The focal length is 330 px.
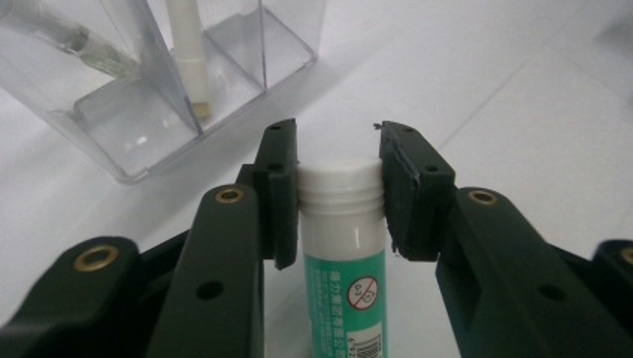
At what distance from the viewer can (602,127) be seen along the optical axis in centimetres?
19.1

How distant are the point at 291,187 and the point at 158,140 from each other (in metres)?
0.104

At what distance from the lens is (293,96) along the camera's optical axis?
178 mm

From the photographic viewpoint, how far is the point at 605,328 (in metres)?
0.048

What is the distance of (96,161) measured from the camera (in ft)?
0.502

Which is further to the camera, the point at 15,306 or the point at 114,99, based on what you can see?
the point at 114,99

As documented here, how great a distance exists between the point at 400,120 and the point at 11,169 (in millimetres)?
191

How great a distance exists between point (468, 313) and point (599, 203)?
0.155 m

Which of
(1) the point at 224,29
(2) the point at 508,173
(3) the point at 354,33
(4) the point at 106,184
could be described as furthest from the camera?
(3) the point at 354,33

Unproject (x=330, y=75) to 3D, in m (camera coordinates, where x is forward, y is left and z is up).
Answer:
(0.186, -0.008, 0.060)

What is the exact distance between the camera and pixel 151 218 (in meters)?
0.145

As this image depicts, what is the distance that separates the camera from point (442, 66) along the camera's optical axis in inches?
7.77

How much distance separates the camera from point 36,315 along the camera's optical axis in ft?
0.158

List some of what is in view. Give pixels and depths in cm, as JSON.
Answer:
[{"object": "organizer", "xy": [224, 90], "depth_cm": 16.9}, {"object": "glue stick", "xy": [344, 252], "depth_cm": 9.8}]

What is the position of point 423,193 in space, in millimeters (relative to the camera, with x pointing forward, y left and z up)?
(80, -26, -3)

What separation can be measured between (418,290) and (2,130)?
20.9cm

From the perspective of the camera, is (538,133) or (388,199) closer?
(388,199)

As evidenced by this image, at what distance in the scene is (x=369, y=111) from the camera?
0.587ft
